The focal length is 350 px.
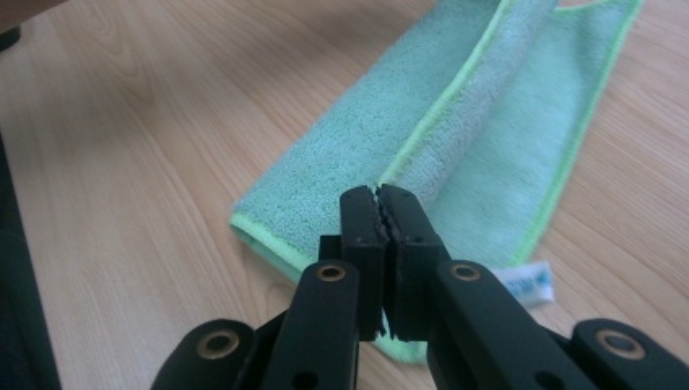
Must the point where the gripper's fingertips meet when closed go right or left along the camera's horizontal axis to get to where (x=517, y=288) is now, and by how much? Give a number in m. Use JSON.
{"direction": "right", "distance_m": 0.067}

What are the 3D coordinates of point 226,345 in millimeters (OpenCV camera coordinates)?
(-19, 24, 56)

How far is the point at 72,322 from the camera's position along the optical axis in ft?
0.565

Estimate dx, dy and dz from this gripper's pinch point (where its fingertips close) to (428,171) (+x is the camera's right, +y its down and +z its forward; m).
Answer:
(0.030, -0.017, 0.050)

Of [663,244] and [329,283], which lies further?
[663,244]

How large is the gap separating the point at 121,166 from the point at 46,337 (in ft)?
0.332

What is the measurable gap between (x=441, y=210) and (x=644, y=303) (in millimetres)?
91

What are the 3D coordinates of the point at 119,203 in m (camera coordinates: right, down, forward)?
(-0.132, 0.006, 0.207)

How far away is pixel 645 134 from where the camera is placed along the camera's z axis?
0.189 m

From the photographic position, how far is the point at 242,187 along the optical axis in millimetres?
202

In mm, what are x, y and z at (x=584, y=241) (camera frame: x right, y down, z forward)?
(112, 22, 163)

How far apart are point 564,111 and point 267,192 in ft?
0.577

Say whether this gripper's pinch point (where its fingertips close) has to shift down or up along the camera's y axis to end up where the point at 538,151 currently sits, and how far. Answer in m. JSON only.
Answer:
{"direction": "up", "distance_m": 0.030}

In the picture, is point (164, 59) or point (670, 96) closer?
point (670, 96)

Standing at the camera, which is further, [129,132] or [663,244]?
[129,132]

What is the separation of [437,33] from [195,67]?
0.179 m

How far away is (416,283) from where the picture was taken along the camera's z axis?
0.249 ft

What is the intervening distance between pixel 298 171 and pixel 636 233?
167 mm

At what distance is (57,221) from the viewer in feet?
0.673

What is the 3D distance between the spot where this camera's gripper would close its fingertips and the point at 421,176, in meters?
0.057

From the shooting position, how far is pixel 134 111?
24.8cm

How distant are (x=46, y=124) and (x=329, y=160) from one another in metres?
0.216

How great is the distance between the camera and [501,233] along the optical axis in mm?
170

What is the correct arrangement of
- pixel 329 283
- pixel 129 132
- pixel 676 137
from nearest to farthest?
pixel 329 283, pixel 676 137, pixel 129 132

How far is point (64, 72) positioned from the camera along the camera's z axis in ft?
0.933

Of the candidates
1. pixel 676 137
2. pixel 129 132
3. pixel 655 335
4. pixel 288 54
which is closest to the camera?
pixel 655 335

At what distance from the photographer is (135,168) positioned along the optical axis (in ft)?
0.722
